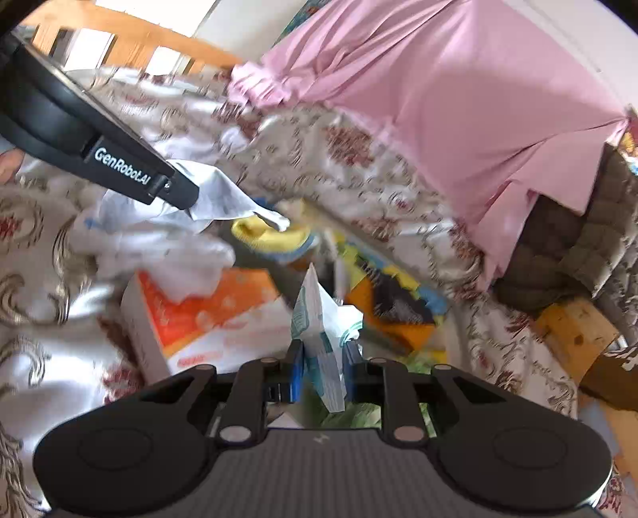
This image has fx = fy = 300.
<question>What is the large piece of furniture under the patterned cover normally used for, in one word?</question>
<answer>sleeping</answer>
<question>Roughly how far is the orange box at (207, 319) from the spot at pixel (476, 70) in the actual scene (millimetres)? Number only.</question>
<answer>1214</answer>
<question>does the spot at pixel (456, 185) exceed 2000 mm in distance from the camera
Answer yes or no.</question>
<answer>No</answer>
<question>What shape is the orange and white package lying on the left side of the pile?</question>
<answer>rectangular box</answer>
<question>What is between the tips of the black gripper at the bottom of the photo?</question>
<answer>a white and green packet</answer>
